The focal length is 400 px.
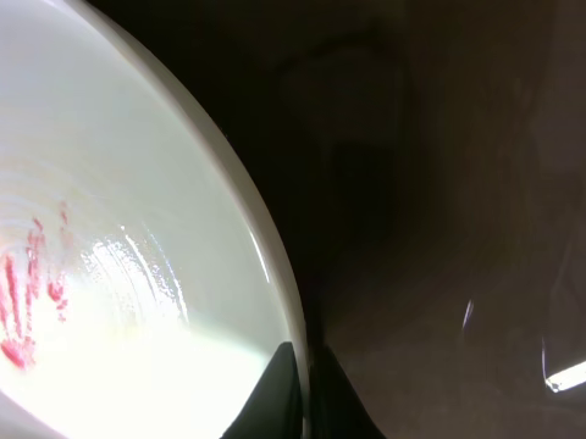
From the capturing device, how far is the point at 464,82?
7.2 cm

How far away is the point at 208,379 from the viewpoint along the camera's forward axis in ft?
0.39

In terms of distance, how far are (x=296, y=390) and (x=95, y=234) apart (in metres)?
0.07

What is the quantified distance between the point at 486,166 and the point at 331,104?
1.30 inches

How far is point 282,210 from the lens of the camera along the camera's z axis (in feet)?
0.32

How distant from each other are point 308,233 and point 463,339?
0.144 ft

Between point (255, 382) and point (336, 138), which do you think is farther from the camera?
point (255, 382)

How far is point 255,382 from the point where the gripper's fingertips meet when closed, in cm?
2.5

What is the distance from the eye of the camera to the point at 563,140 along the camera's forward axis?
6.9cm

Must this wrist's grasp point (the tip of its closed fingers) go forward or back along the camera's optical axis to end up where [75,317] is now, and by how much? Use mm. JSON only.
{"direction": "forward", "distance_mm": 32}

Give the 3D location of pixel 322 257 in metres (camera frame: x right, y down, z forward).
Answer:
(0.007, 0.009, 0.097)

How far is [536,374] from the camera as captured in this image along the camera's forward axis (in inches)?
3.48

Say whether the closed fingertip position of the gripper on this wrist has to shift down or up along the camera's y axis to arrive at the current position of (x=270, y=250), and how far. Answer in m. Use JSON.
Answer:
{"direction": "up", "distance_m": 0.027}

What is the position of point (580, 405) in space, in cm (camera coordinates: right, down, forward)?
(6.6, 4.3, 8.8)

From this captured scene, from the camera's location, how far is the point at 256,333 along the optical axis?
107 millimetres

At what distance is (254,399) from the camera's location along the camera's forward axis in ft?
0.22

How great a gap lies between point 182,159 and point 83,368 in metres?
0.09

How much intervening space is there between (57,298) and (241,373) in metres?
0.06

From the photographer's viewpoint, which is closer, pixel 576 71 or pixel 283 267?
pixel 576 71

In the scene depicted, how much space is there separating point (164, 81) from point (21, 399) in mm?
132

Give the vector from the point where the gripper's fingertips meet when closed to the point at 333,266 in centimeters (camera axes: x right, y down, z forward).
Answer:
(0.7, -2.3, 0.2)

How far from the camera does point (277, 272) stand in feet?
0.32

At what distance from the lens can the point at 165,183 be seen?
0.328 feet

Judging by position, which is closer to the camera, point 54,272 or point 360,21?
point 360,21

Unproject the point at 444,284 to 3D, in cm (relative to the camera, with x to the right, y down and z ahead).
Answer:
(3.4, 1.5, 8.7)
